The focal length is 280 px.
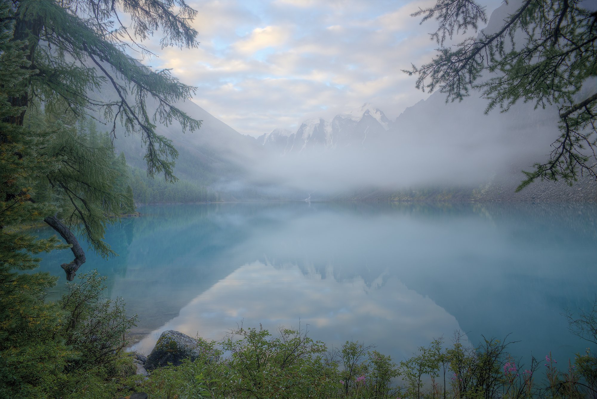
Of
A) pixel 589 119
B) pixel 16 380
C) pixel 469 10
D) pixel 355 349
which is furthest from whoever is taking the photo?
pixel 355 349

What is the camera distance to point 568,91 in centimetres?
556

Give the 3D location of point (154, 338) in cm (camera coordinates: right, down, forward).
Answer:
(-636, 612, 1227)

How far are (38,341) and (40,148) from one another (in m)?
2.92

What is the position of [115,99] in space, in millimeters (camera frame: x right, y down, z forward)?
(-4615, -2536, 7020)

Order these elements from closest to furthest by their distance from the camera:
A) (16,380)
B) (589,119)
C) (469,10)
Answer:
(16,380)
(589,119)
(469,10)

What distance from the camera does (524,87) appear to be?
5633mm

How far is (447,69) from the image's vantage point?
655 cm

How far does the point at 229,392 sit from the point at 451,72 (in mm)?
7833

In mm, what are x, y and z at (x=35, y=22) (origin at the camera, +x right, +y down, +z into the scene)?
(-5599, -3771, 5914)

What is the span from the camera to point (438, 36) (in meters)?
6.54

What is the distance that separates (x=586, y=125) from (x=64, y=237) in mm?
10785

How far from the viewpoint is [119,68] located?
6621 mm

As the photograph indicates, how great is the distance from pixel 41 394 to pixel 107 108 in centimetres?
618

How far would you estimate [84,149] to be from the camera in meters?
6.37

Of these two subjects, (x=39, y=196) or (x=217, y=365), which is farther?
(x=39, y=196)

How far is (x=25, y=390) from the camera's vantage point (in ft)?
11.1

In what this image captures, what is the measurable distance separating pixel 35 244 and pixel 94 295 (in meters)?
3.79

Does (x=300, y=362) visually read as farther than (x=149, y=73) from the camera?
No

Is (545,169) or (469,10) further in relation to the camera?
(469,10)

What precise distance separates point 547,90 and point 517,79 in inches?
22.8

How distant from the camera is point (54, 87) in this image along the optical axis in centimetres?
606

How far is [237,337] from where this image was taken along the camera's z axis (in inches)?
489
